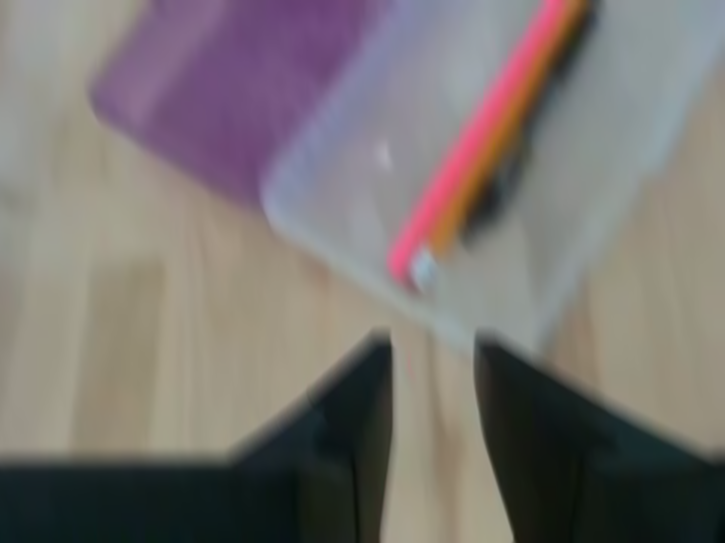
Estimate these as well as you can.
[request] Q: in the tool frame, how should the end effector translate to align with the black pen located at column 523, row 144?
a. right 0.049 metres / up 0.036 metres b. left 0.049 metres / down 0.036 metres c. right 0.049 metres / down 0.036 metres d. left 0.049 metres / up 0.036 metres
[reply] a. right 0.049 metres / up 0.036 metres
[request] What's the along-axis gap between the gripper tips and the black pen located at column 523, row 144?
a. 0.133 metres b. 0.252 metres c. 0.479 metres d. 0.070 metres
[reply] a. 0.133 metres
